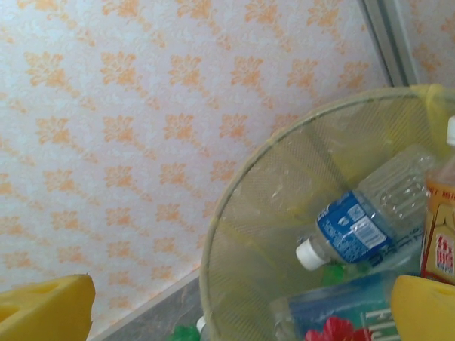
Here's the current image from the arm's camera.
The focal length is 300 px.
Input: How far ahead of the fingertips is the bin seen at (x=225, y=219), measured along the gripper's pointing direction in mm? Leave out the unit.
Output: 185
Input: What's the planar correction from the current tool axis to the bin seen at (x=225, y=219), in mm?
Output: left 19, down 97
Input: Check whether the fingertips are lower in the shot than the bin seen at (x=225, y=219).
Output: yes
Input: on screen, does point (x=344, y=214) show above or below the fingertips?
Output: above
